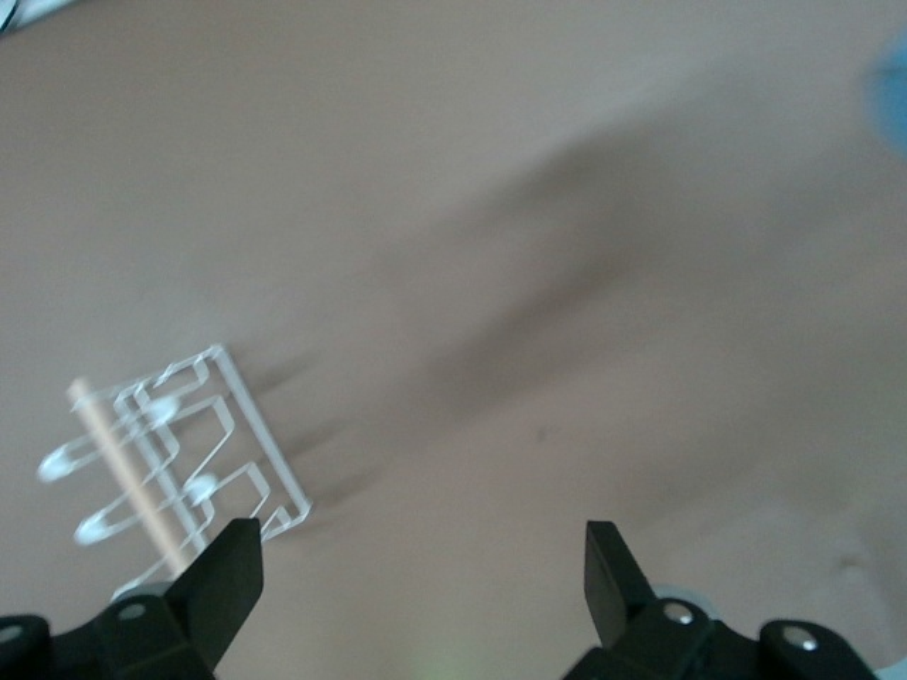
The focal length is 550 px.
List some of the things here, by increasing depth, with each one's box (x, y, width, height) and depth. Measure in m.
- light wooden stick: [67, 378, 123, 200]; 0.470 m
- white wire rack: [38, 346, 274, 250]; 0.646 m

